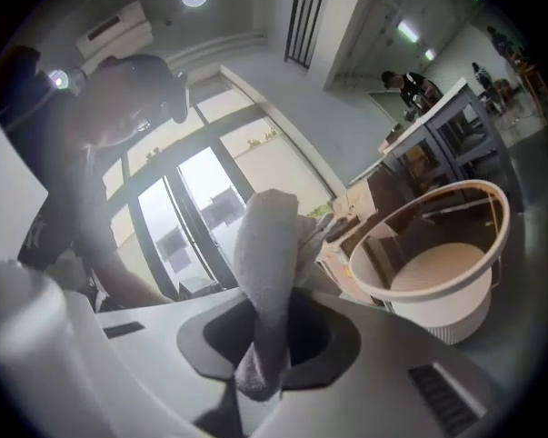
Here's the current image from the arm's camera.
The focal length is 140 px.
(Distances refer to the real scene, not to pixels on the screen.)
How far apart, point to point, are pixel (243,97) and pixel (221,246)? 9.2 ft
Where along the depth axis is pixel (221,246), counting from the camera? 5.3 ft
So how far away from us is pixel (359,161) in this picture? 5.5 ft
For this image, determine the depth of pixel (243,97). 7.0 ft
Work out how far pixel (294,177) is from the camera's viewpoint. 6.3 ft
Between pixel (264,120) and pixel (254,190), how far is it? 4.6 ft
